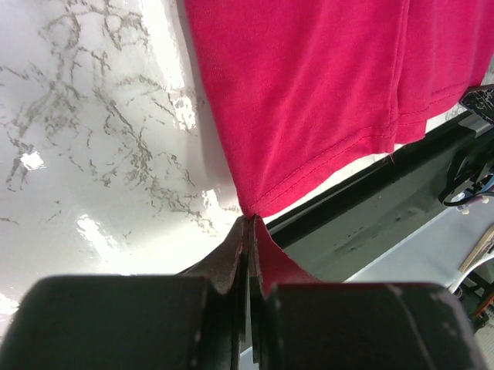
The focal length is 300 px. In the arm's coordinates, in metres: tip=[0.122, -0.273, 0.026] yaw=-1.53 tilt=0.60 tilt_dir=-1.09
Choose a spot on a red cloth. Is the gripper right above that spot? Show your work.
Red cloth: pixel (324, 92)
Going straight down, the gripper lands at: (227, 201)
Gap right in the image ≈ 0.057 m
Gap up in the image ≈ 0.051 m
Image right, in the arm's axes = (cos(yaw), sin(yaw)) = (cos(-1.53), sin(-1.53)) = (0.041, -0.999)
Image up, in the arm's axes = (-sin(yaw), cos(yaw)) = (0.999, 0.041)
Move = gap right * image right + gap up * image up = 0.057 * (0.041, -0.999) + 0.051 * (0.999, 0.041) = (0.053, -0.055) m
Goal = tip + move = (0.122, -0.273) + (0.053, -0.055) = (0.175, -0.328) m
Distance to move = sqrt(0.053^2 + (-0.055)^2) = 0.076 m
Lined up (within 0.02 m)? 0.076 >= 0.02, so no
